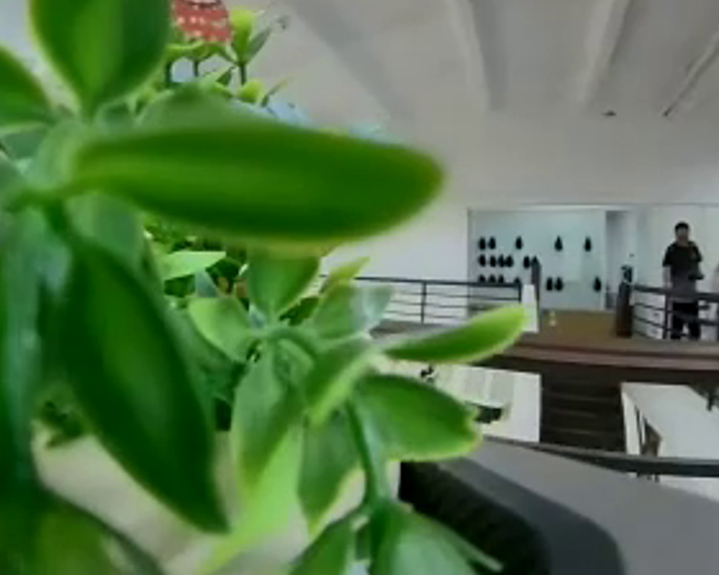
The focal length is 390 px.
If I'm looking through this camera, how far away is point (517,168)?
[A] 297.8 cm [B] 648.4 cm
B
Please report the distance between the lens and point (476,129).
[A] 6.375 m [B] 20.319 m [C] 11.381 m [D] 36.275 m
A
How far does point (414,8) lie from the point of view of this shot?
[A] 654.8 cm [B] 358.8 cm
B
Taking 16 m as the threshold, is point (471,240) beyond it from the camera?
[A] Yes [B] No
B
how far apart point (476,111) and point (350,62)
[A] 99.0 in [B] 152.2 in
A
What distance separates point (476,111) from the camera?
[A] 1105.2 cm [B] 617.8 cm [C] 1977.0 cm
B
